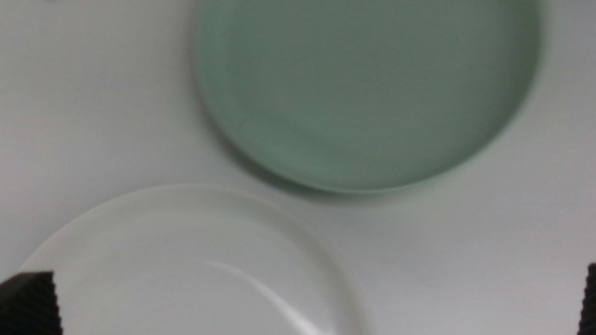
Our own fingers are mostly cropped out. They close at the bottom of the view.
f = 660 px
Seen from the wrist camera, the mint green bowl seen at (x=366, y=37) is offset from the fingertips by 3.5 cm right.
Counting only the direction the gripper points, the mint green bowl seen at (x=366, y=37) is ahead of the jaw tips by 28.8 cm.
